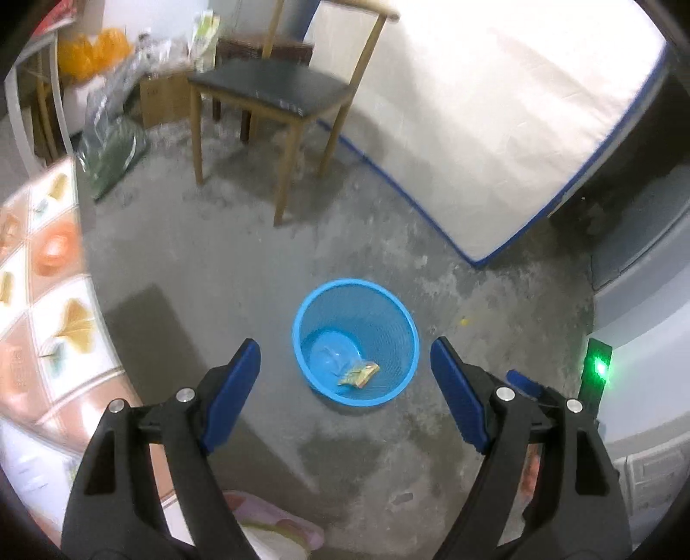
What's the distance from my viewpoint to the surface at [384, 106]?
944 millimetres

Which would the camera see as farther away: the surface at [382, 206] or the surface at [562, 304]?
the surface at [562, 304]

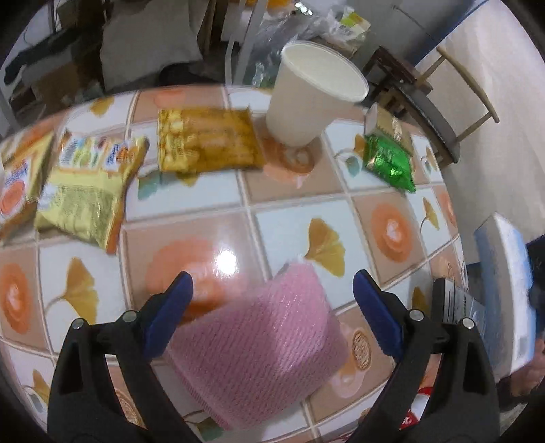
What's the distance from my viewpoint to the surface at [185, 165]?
143 millimetres

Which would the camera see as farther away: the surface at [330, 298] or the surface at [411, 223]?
the surface at [411, 223]

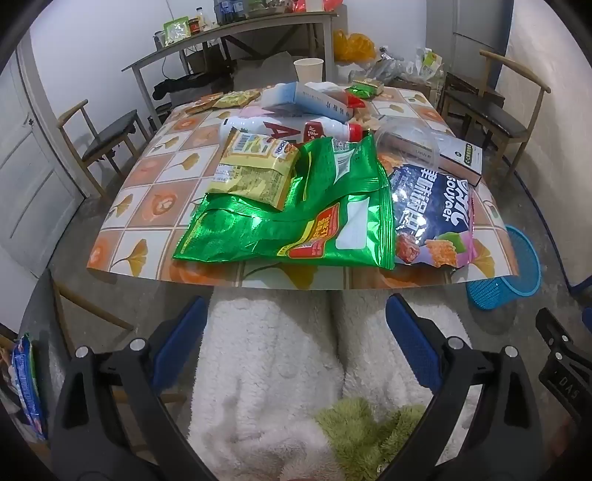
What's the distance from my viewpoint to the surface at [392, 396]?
150 millimetres

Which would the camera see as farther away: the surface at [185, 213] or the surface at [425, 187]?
the surface at [185, 213]

